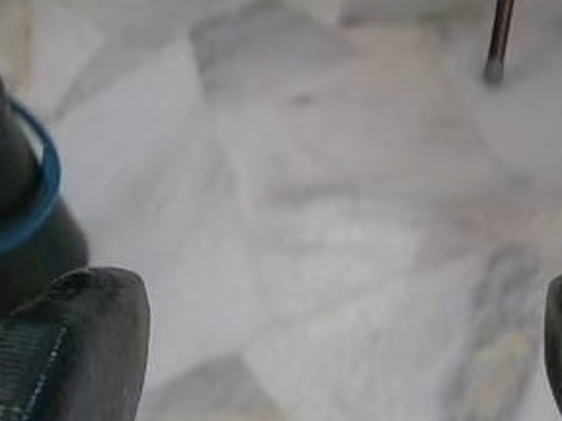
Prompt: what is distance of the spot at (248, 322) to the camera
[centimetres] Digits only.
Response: 90.5

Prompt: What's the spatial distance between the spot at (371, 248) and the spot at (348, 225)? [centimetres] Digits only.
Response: 4.6

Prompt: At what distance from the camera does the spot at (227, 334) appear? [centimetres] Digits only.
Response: 90.3

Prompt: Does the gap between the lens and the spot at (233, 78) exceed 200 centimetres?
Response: nope

